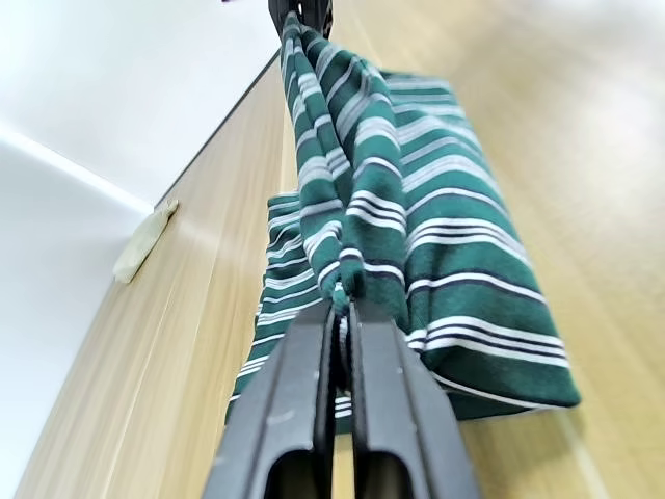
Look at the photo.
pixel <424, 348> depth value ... 10.6 centimeters
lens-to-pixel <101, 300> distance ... 78.9 centimeters
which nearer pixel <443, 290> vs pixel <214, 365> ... Pixel <443, 290>
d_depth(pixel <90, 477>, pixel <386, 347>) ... 28.3 centimeters
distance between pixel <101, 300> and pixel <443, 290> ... 92.5 centimeters
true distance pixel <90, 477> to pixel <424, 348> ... 44.9 centimeters
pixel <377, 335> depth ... 7.5 centimeters
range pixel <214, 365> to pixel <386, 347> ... 25.7 centimeters
